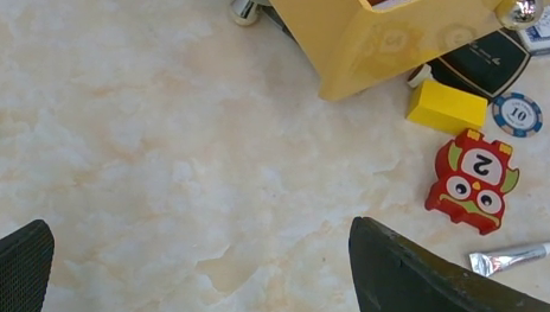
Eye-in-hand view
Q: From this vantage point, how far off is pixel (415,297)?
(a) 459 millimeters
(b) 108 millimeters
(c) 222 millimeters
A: b
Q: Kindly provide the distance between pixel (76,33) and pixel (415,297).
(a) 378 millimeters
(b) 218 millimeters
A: a
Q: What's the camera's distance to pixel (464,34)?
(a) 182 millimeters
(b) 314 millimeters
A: b
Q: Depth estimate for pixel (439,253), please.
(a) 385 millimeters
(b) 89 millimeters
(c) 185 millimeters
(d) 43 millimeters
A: a
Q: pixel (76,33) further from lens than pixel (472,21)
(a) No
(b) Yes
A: b
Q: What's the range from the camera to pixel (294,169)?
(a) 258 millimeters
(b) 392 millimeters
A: b
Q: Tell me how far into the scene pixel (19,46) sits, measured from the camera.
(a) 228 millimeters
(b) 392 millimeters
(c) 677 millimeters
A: b
